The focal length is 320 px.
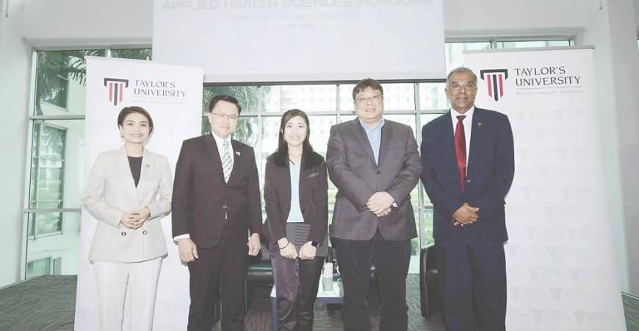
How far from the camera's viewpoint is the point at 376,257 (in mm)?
1950

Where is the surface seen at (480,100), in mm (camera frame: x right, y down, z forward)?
(1302, -525, 2613)

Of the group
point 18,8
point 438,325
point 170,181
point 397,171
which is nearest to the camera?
point 397,171

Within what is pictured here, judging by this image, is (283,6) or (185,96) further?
(283,6)

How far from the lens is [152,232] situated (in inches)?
87.0

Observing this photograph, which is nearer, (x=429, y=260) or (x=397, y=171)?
(x=397, y=171)

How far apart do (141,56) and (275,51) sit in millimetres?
2944

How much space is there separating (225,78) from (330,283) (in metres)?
2.18

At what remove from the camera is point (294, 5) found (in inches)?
128

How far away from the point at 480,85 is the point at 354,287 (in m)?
1.90

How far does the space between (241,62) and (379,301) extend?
2889 mm

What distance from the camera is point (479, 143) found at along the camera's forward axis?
82.3 inches

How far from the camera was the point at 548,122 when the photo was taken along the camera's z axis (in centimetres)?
257

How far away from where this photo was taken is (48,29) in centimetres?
470

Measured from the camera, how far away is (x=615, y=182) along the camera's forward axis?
4.19 m

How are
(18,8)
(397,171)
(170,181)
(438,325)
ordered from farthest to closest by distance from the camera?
(18,8) > (438,325) > (170,181) > (397,171)

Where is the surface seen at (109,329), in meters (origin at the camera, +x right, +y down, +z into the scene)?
(-1.38, 1.07, 2.12)

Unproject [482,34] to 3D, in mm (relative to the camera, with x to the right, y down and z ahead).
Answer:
(2331, -1868, 4637)

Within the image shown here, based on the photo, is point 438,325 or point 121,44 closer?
point 438,325

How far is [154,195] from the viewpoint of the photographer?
2.27 m

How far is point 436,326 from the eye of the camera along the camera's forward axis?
2.93m

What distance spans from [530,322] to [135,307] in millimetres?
2846

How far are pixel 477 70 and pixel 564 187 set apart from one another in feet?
3.71
